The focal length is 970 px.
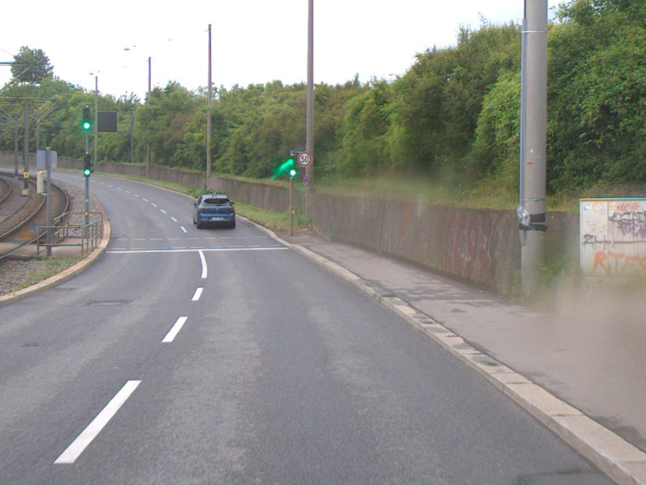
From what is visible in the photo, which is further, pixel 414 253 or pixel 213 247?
pixel 213 247

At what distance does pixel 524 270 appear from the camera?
15691 mm

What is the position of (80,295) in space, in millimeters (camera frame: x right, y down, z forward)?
(-4802, 1000, 19246)

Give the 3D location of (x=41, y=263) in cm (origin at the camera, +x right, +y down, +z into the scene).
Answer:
(-801, 57, 2770)

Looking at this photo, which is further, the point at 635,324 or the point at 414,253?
the point at 414,253

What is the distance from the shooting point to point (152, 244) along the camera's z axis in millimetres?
35653

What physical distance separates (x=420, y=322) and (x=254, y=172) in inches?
1844

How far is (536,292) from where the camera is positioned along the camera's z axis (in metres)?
15.4

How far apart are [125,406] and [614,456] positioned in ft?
12.7

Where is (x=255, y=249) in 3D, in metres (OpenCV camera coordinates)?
(-2.27, 0.21, 32.81)

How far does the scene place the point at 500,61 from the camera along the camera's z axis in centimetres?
2455

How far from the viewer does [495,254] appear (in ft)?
57.1

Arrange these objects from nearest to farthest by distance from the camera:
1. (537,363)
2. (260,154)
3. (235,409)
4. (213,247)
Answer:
1. (235,409)
2. (537,363)
3. (213,247)
4. (260,154)

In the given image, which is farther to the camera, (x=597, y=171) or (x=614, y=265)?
(x=597, y=171)

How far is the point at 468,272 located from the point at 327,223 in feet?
65.2

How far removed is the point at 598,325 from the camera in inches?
470

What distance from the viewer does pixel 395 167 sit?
120 feet

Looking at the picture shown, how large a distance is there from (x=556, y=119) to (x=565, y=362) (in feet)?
30.7

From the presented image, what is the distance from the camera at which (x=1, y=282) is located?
863 inches

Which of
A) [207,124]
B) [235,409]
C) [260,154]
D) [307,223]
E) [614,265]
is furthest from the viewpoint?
[207,124]

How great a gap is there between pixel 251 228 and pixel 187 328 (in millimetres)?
29792

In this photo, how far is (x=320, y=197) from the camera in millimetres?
40920

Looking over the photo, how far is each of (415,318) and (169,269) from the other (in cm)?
1334
